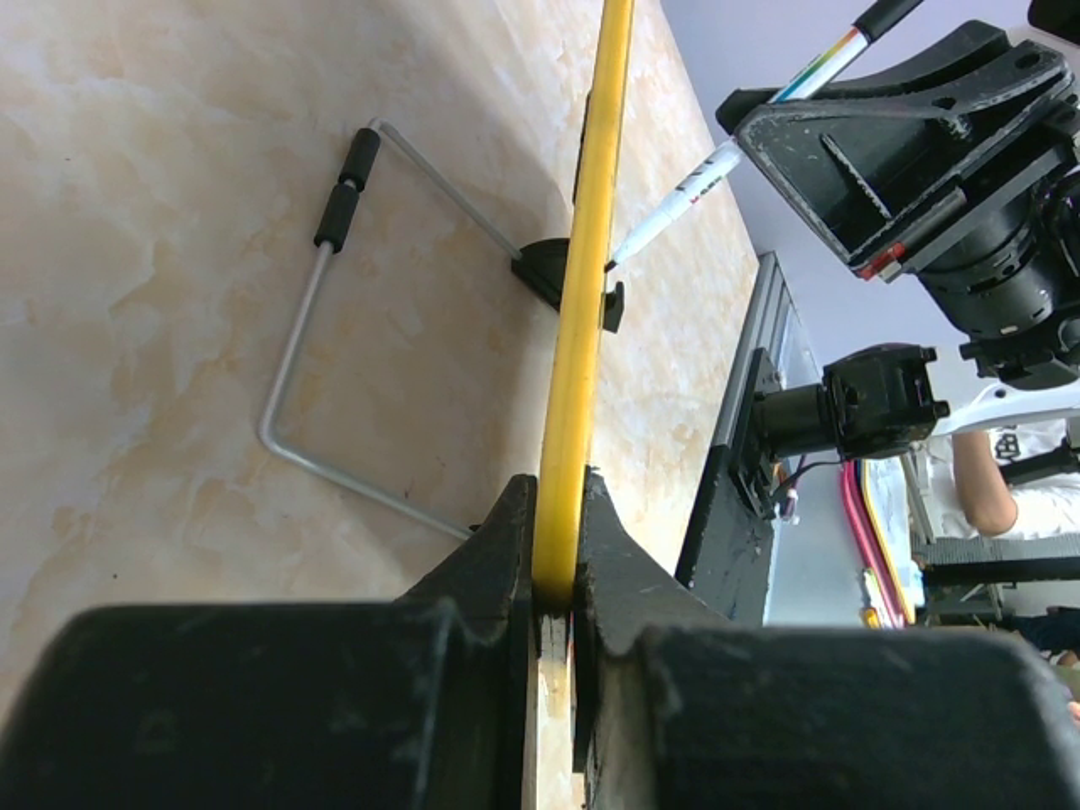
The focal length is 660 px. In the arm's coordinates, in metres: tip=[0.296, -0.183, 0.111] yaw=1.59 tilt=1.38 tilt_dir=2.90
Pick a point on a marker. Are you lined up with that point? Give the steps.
Marker: pixel (856, 43)
Spot straight below the gripper: (301, 538)
Gap right in the picture: about 0.087 m
Gap up in the picture: about 0.173 m
Picture right, in the arm's axes = (cos(yaw), sin(yaw)) = (cos(1.59), sin(1.59)) = (-0.019, 1.000)
Picture up, in the arm's axes = (-sin(yaw), cos(yaw)) = (-1.000, -0.019)
Move = gap right * picture right + gap up * picture up = 0.087 * (-0.019, 1.000) + 0.173 * (-1.000, -0.019) = (-0.175, 0.084) m
New position = tip + move = (0.296, -0.183) + (-0.175, 0.084) = (0.121, -0.099) m
Length of the move = sqrt((-0.175)^2 + 0.084^2) = 0.194 m
Lined up (within 0.02 m)? 0.194 >= 0.02, so no
